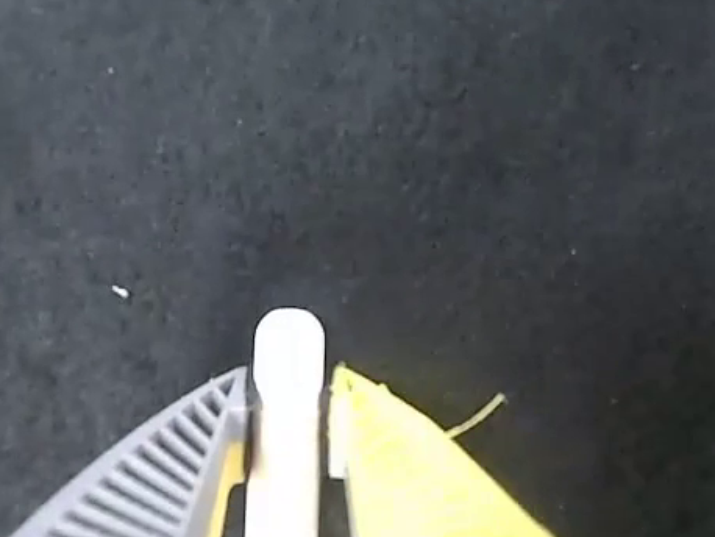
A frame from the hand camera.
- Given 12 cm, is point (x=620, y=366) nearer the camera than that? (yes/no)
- no
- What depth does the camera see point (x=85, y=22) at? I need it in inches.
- 5.5 in
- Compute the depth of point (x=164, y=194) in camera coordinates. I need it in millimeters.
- 140 mm
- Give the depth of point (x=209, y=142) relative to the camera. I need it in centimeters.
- 14.0 cm
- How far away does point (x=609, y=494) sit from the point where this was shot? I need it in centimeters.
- 14.8 cm
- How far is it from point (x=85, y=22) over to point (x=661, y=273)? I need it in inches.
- 5.0 in
